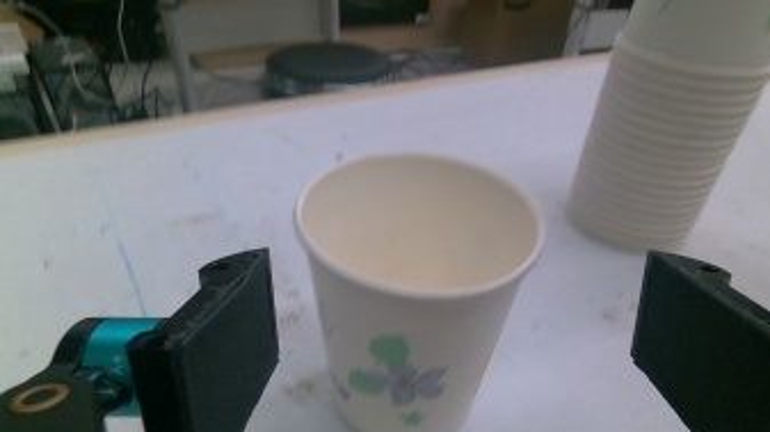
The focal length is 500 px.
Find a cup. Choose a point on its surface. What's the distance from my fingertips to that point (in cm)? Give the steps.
Where the fingertips would meet: at (453, 307), depth ≈ 11.4 cm
Cup: at (419, 309), depth ≈ 12.2 cm
Ahead = object depth - fingertip depth = 12.2 - 11.4 = 0.8 cm
Right of the fingertips ≈ -0.8 cm
Down from the fingertips ≈ 0.1 cm
Total distance = √(ahead² + right² + down²) = √(0.8² + (-0.8)² + 0.1²) = 1.1 cm
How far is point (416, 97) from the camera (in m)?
0.444
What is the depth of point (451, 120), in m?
0.406
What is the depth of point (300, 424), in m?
0.179
